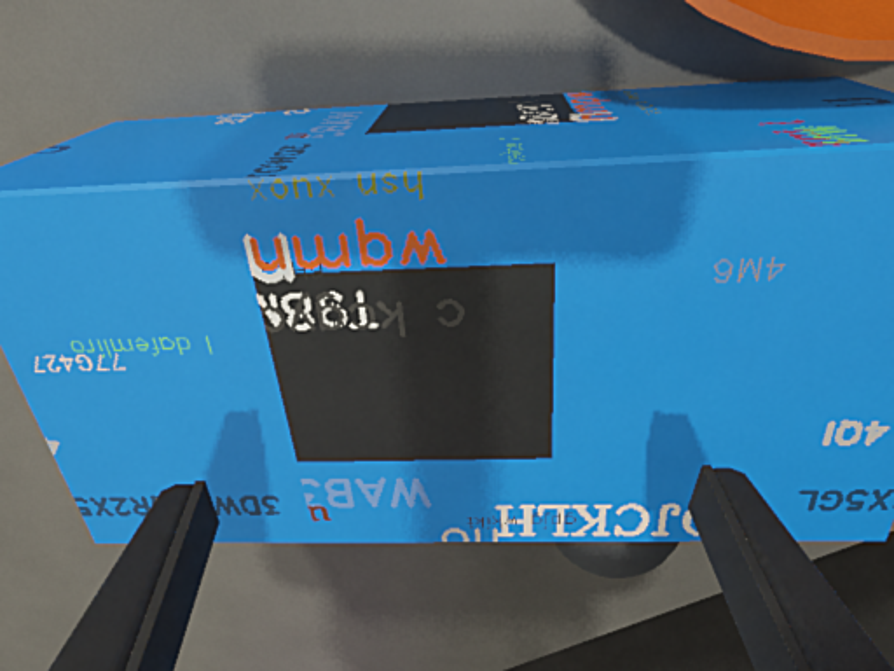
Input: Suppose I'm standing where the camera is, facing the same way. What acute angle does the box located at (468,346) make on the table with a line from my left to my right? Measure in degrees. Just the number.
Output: 4
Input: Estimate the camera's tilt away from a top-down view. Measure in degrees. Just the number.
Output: 30
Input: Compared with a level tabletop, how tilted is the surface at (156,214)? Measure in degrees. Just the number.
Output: 0
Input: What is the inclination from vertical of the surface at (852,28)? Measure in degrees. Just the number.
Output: 17
